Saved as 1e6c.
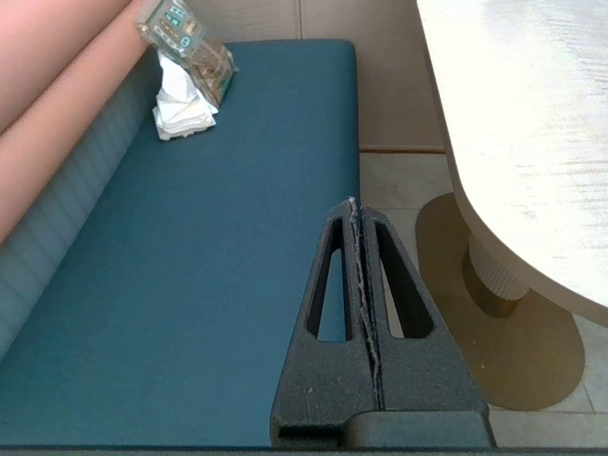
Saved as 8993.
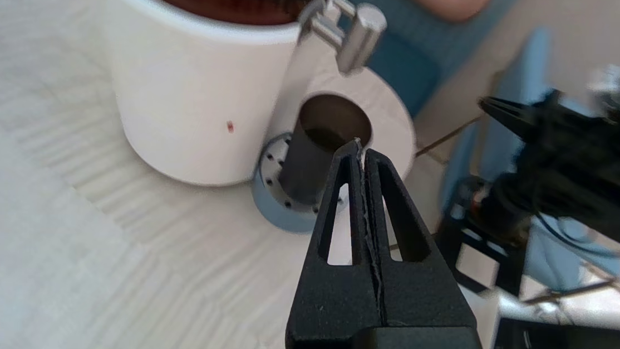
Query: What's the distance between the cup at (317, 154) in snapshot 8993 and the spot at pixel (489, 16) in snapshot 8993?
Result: ~1026 mm.
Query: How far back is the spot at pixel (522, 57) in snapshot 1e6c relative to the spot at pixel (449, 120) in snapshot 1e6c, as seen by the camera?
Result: ~95 mm.
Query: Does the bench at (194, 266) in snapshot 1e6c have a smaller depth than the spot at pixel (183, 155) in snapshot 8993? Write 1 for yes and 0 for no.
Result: 0
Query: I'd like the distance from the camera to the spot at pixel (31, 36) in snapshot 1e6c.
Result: ~660 mm.
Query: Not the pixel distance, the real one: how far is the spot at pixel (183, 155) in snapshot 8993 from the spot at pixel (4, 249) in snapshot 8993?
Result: ~194 mm.
